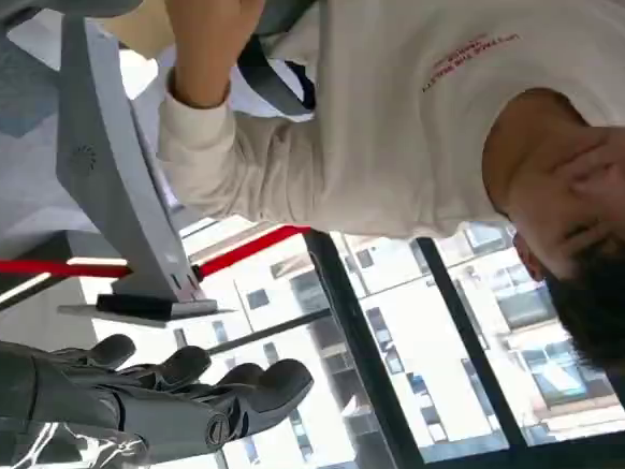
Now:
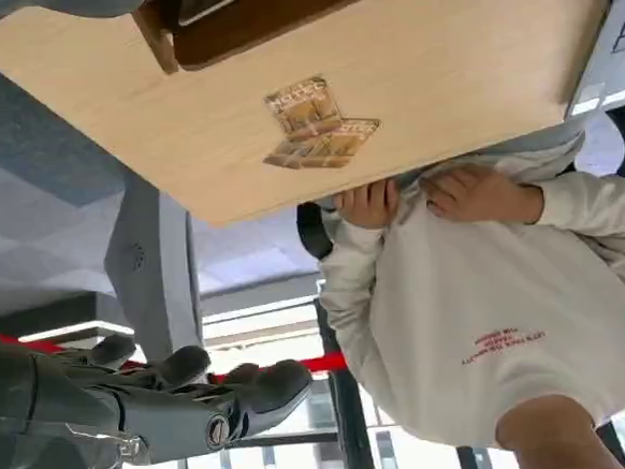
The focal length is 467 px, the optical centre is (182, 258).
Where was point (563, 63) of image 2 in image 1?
out of view
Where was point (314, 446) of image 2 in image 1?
[309, 328]
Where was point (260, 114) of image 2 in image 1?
out of view
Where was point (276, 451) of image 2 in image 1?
[275, 343]
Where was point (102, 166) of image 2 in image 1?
[31, 83]
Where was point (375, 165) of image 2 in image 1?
out of view
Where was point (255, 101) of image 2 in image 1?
out of view
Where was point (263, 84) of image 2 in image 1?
out of view
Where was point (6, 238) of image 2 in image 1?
out of view
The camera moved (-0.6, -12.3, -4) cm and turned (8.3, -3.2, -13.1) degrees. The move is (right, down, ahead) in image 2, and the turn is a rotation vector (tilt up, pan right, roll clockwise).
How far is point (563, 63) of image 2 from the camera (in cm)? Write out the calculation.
Match in image 1: out of view, so can't triangulate
Depth by eye: about 40.1 cm
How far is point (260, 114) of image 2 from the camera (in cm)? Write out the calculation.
Match in image 1: out of view, so can't triangulate
Depth by eye: about 43.0 cm
